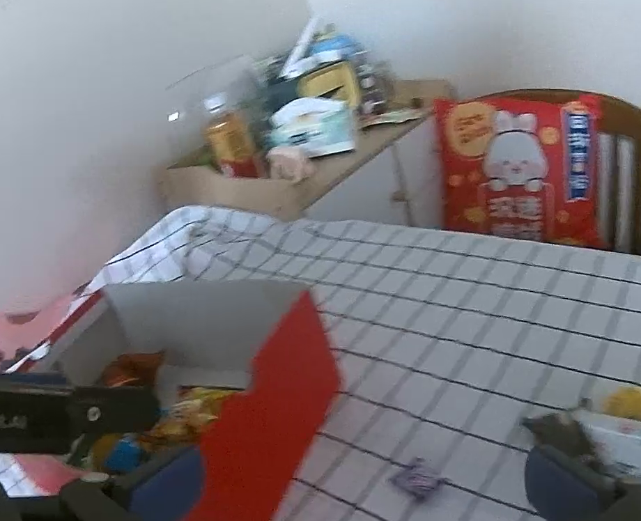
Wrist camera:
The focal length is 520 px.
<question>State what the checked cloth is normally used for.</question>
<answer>It is normally used to cover and protect a table.</answer>
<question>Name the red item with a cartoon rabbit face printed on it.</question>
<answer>A cushion or large snack bag</answer>
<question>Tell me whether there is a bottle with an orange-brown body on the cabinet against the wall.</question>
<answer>Yes, a bottle with an orange-brown body stands on the cabinet.</answer>
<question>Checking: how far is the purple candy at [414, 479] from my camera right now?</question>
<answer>Roughly 342 mm.</answer>
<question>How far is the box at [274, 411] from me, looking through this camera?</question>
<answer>Roughly 363 mm.</answer>
